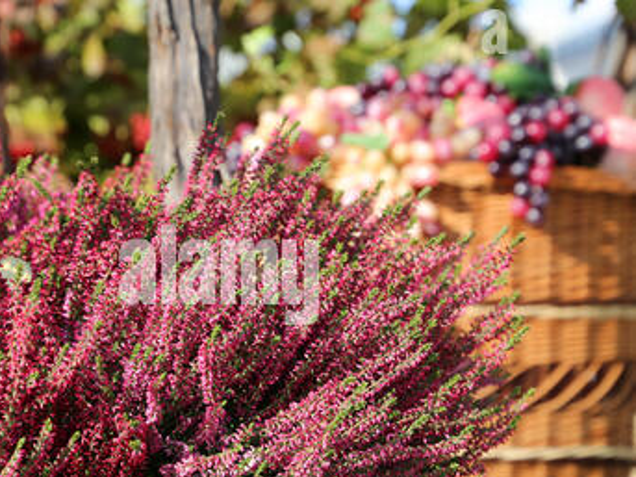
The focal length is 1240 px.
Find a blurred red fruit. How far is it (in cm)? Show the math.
Pixel: (601, 97)
Edges: (579, 90), (623, 104)
Apparent span = √((623 - 579)² + (104 - 90)²) = 46 px
Physical span ≈ 6.2 cm
Depth = focal length · physical span / apparent span = 1240 · 6.2 / 46 = 167.1 cm
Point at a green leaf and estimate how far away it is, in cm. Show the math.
Pixel: (521, 80)
Edges: (492, 71), (553, 90)
Apparent span = √((553 - 492)² + (90 - 71)²) = 64 px
Physical span ≈ 8.4 cm
Depth = focal length · physical span / apparent span = 1240 · 8.4 / 64 = 162.8 cm
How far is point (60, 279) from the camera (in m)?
1.05
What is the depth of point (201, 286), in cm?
102.2
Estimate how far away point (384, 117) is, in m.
1.56
